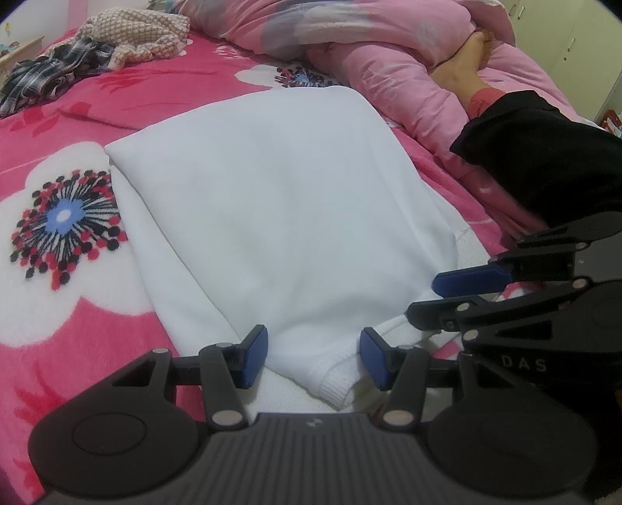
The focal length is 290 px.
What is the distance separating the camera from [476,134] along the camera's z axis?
10.43 inches

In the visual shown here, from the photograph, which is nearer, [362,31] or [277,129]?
[277,129]

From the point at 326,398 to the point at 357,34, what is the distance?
48.6cm

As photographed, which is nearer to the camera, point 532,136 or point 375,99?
point 532,136

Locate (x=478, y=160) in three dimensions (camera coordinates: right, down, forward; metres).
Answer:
(0.193, -0.124, 0.286)

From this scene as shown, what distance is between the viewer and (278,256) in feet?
0.53

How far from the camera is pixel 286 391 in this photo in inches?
5.47

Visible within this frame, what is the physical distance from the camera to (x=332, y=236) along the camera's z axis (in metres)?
0.17

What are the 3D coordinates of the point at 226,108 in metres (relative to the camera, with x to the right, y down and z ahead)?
(-0.072, -0.129, 0.207)

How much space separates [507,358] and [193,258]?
0.533ft

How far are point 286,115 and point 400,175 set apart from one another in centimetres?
10.5

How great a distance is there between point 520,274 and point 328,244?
0.394ft

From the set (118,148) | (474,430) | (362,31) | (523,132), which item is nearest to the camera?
(474,430)

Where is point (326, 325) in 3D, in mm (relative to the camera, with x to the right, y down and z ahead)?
(7, 33, 159)

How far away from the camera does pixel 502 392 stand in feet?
0.20

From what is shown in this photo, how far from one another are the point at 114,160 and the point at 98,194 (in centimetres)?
4.0

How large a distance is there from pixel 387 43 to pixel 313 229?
0.40 meters

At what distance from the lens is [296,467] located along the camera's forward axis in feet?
0.15

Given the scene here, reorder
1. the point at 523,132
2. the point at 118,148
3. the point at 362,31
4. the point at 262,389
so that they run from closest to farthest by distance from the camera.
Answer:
1. the point at 262,389
2. the point at 118,148
3. the point at 523,132
4. the point at 362,31

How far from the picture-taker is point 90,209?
0.19 m

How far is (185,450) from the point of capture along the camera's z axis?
4.7 centimetres

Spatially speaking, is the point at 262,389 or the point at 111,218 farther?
the point at 111,218

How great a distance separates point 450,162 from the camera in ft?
1.07
